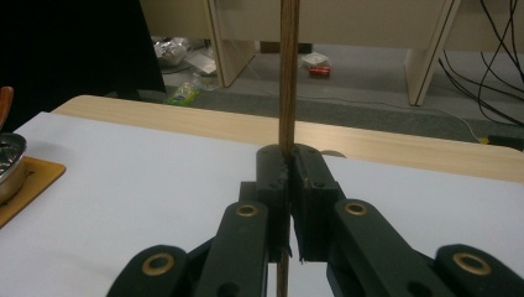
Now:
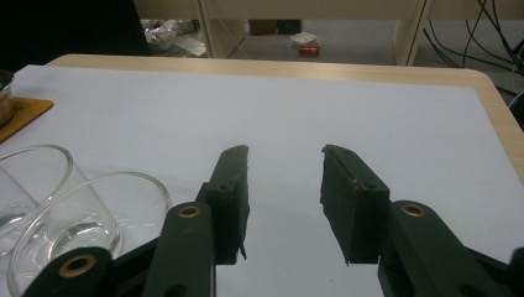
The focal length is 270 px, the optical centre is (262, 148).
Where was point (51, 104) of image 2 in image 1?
[63, 169]
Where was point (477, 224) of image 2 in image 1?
out of view
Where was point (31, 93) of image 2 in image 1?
[42, 151]
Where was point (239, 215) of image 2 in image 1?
on the gripper
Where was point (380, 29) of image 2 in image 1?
[391, 51]
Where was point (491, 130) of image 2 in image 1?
out of view
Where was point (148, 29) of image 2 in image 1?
[159, 42]
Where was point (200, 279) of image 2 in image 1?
on the gripper
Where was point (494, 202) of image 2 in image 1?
out of view
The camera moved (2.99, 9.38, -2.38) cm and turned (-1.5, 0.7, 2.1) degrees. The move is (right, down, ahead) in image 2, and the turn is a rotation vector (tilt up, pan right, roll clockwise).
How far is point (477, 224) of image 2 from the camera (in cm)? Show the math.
Same point in image 1: out of view, so can't triangulate
Depth: about 20.1 cm
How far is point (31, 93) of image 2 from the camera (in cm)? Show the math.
Same point in image 1: (42, 151)
Lens distortion: small
Without the rotation = (42, 151) rotated by (1.5, -0.7, -2.1) degrees = (37, 152)
Shift in y = 152 - 93 = 59 px
Pixels from centre = 152 - 148 = 4 px
Depth = (focal length * move down - pixels from centre * move ahead) / shift = (270 * 9.38 - 4 * (-2.38)) / 59 = (2532.6 - (-9.52)) / 59 = 2542.12 / 59 = 43.1 cm
